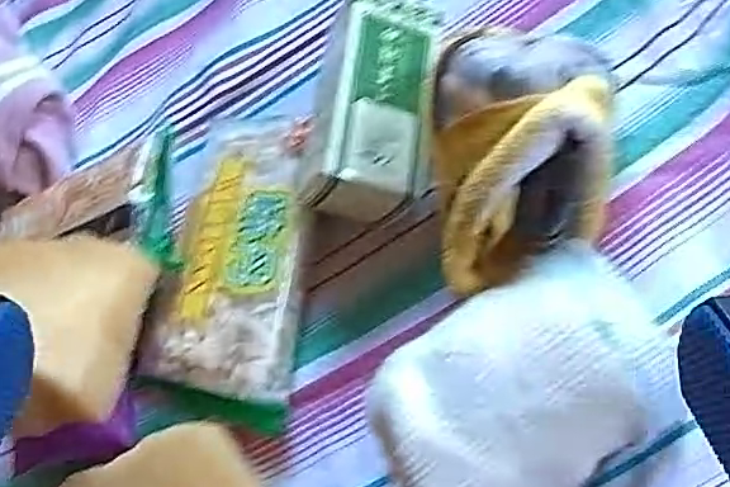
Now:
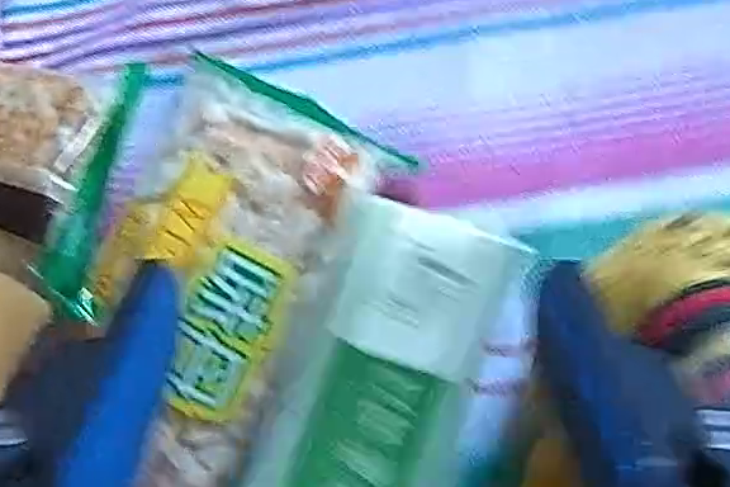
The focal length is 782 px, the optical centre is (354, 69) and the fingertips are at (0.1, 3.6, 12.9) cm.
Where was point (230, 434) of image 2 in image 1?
[277, 299]
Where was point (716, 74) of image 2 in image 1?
out of view
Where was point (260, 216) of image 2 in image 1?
[264, 173]
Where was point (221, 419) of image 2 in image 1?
[270, 289]
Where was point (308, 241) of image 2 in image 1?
[295, 173]
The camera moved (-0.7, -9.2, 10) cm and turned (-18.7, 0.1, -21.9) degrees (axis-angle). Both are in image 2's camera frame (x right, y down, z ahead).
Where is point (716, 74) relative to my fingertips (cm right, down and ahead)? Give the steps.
Same point in image 1: out of view, so can't triangulate
Depth by eye ≈ 15.9 cm
Right of the camera ≈ 8.0 cm
Down from the camera ≈ 0.1 cm
From the fingertips = (right, down, depth) - fingertips = (8.0, 0.1, 15.9) - (0.1, 3.6, 12.9) = (7.9, -3.5, 3.0) cm
Between the fingers? no
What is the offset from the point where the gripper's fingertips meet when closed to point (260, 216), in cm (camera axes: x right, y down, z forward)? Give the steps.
Same point in image 1: (264, 173)
Lens distortion: small
Corrected for the turn = (264, 173) rotated by (18.7, -0.1, 21.9) degrees = (277, -121)
Shift in y = -121 - 216 = -337 px
Pixels from centre = -121 - 69 = -190 px
Depth = (focal length * move down - pixels from centre * move ahead) / shift = (782 * (-9.2) - (-190) * 10) / (-337) = (-7194.4 - (-1900)) / (-337) = -5294.4 / (-337) = 15.7 cm
Right of the camera = (x - centre x) * depth / focal length = (260 - 354) * 15.7 / 782 = -1.9 cm
Down from the camera = (y - centre y) * depth / focal length = (216 - 69) * 15.7 / 782 = 3.0 cm
From the fingertips = (right, down, depth) - fingertips = (-1.9, 3.0, 15.7) - (0.1, 3.6, 12.9) = (-2.0, -0.6, 2.8) cm
Between the fingers? no
